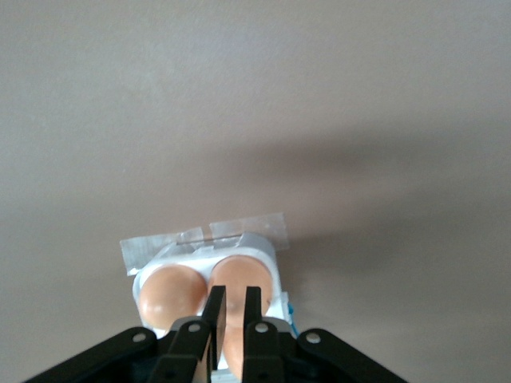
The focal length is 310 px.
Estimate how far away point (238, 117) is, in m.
0.21
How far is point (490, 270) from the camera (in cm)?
23.2
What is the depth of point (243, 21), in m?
0.20
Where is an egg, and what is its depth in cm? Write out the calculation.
Location: (172, 294)
Edges: (139, 310), (203, 278)
Apparent size = √((203 - 139)² + (310 - 278)²) = 72 px
True size ≈ 4.1 cm
Depth = focal length × true size / apparent size = 310 × 4.1 / 72 = 17.7 cm
